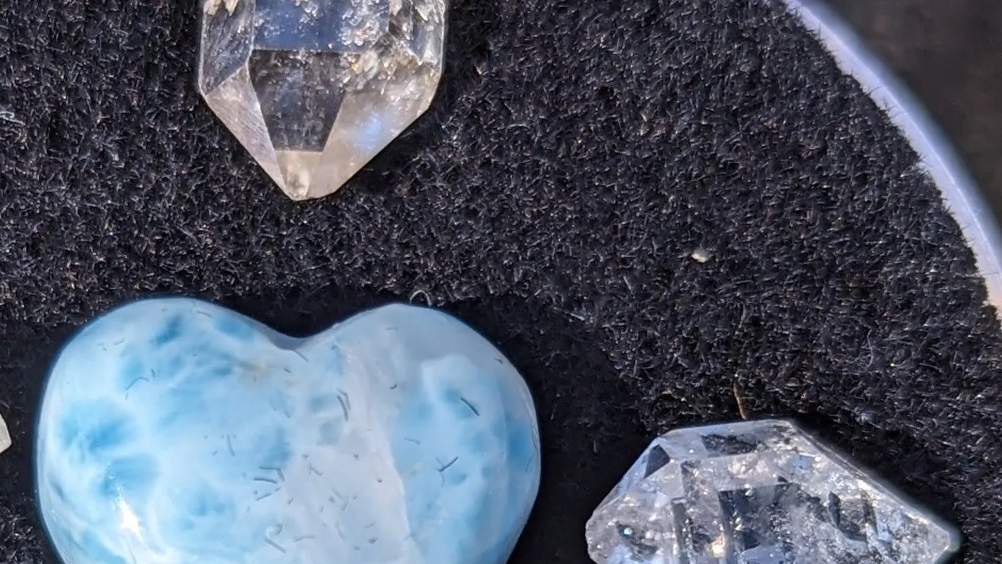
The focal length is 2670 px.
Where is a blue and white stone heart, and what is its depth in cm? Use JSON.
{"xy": [283, 510], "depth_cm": 7.5}
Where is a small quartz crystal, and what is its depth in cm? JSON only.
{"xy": [772, 545], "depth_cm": 7.6}
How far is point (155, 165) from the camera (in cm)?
8.0
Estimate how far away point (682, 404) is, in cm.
7.9
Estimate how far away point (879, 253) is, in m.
0.079
